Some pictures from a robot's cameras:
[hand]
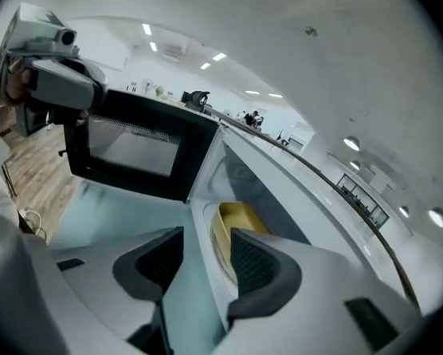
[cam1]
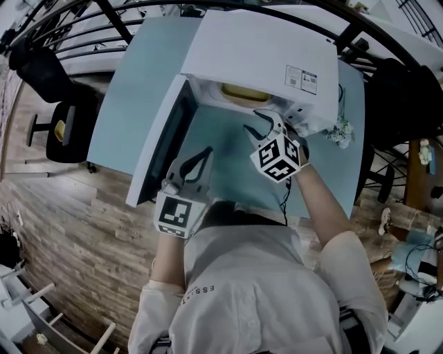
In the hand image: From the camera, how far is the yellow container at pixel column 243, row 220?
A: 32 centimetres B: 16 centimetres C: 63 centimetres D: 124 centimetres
A

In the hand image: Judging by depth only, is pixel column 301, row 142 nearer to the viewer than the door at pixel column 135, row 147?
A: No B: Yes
A

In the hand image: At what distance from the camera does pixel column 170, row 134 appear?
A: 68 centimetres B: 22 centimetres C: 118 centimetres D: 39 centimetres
B

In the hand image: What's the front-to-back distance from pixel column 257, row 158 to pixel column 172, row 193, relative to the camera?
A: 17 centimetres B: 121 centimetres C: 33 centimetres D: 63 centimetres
A

